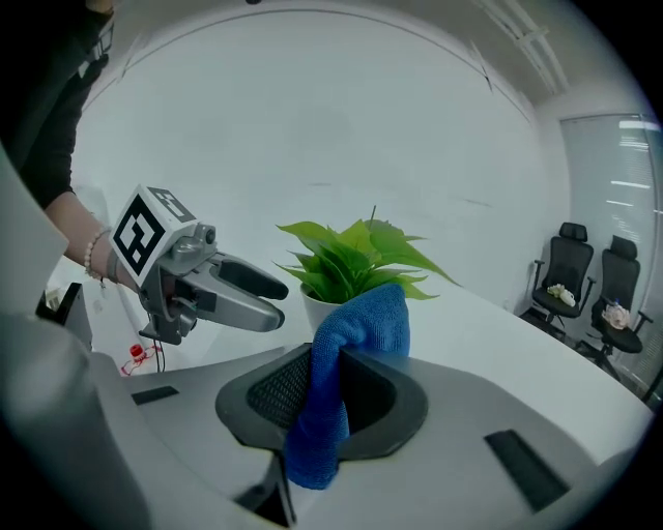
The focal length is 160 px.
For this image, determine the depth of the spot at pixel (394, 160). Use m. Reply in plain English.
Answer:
The spot at pixel (394, 160) sits 0.483m from the camera.
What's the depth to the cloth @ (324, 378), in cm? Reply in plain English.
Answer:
Looking through the camera, the cloth @ (324, 378) is about 8.4cm away.
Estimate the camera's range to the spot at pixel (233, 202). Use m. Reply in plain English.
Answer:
The distance from the camera to the spot at pixel (233, 202) is 0.451m.
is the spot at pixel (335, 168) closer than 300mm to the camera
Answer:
Nope.
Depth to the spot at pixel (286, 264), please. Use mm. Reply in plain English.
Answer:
The estimated depth of the spot at pixel (286, 264) from the camera is 535mm.
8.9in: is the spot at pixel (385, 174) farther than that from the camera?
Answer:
Yep.
